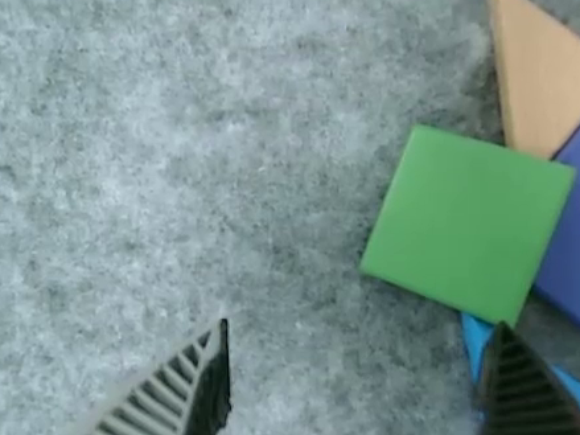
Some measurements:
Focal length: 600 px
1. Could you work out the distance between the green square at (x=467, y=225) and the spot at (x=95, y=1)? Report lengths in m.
Roughly 0.100 m.
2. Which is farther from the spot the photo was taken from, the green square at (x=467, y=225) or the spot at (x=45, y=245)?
The spot at (x=45, y=245).
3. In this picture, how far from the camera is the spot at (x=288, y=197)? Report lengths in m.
Roughly 0.141 m.
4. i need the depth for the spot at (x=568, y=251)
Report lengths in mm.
Roughly 131 mm.
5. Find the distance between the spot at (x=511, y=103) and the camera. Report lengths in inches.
Roughly 5.3 in.
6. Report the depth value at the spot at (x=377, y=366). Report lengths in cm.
Roughly 14.1 cm.
